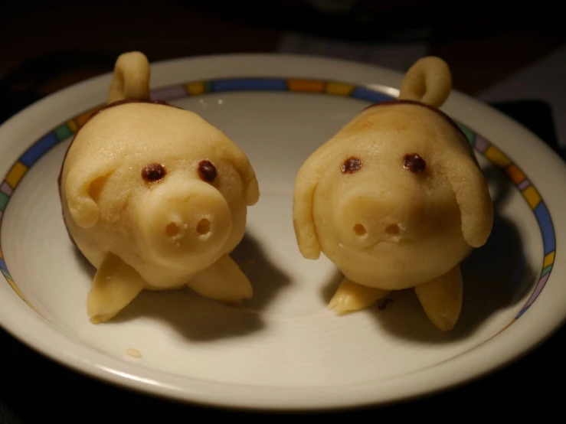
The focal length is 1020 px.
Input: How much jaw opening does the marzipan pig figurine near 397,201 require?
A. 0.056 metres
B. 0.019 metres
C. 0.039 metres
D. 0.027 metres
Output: A
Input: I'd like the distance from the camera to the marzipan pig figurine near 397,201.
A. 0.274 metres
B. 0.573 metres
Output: A
